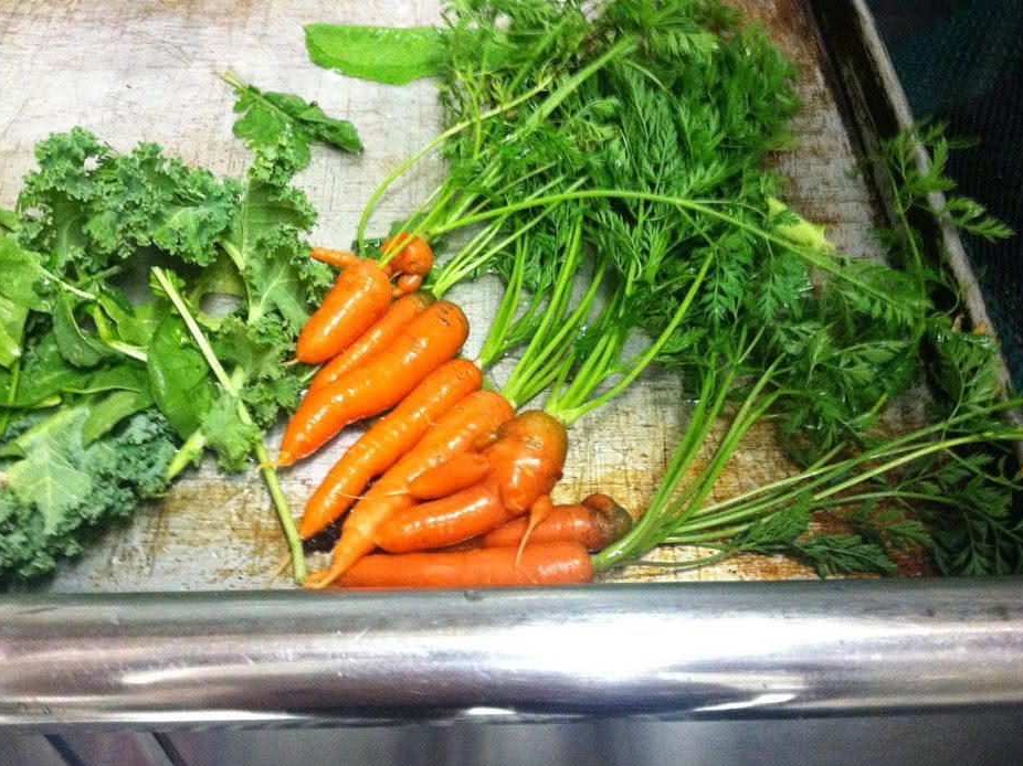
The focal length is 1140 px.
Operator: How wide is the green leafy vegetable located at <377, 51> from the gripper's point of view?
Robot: Best guess: 4.0 cm.
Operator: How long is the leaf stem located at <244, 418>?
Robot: About 19.4 cm, I think.
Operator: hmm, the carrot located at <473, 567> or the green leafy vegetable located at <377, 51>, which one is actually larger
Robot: The carrot.
